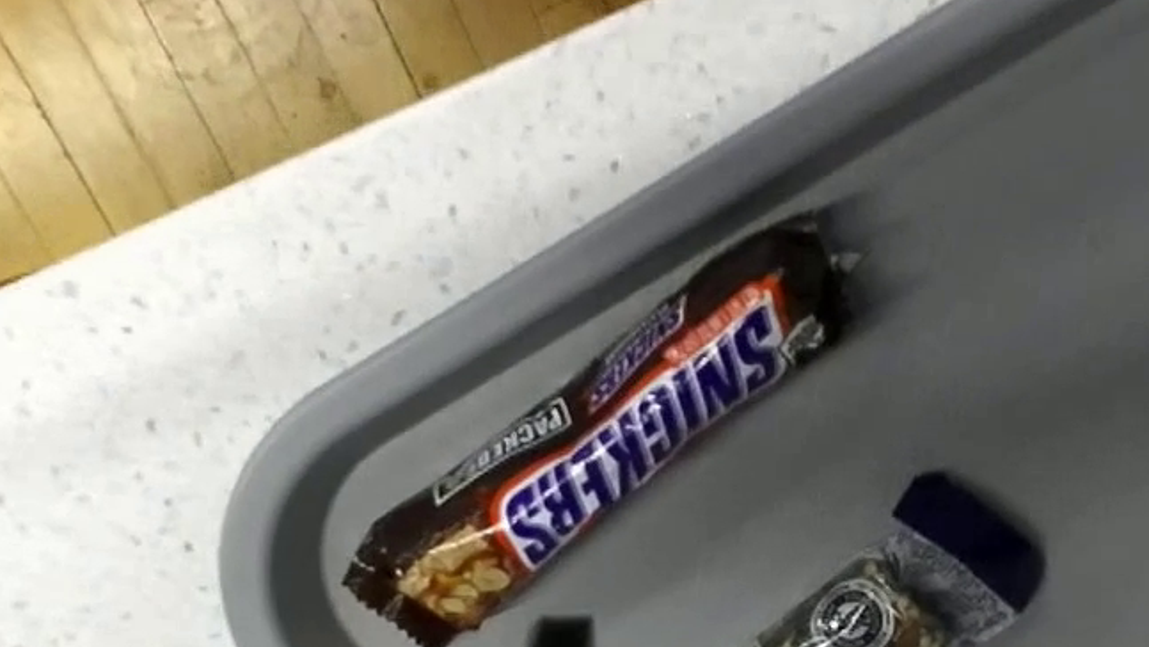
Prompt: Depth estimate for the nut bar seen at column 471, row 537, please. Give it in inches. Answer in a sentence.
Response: From the viewpoint of this photo, the nut bar seen at column 471, row 537 is 11 in away.

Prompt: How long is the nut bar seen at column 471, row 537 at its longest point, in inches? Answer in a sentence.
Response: The estimated length of the nut bar seen at column 471, row 537 is 5 in.

